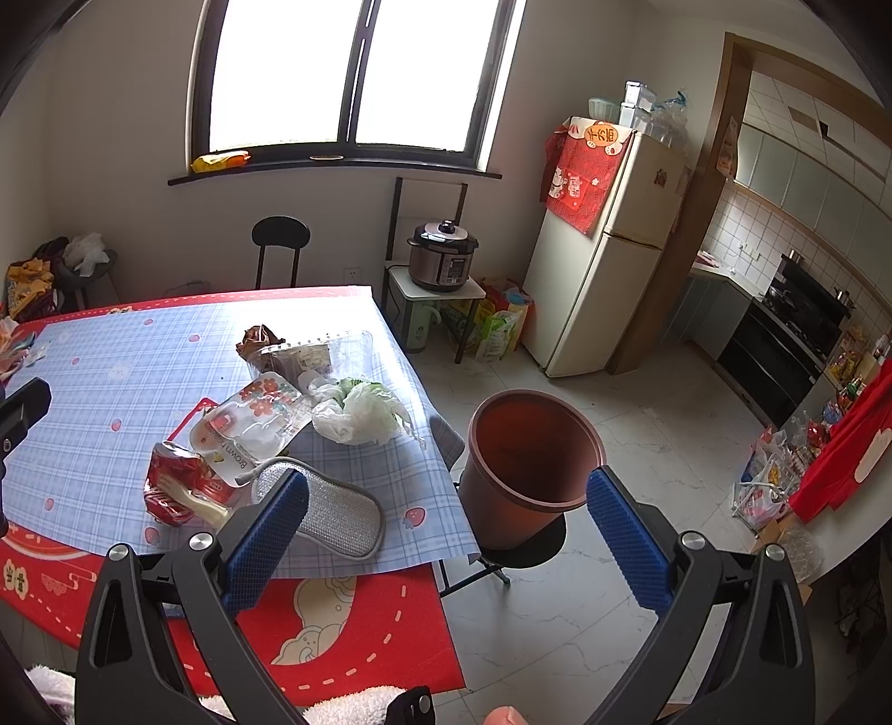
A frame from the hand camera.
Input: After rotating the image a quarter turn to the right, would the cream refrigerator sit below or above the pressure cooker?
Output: below
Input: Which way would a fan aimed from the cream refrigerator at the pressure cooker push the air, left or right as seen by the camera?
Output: left
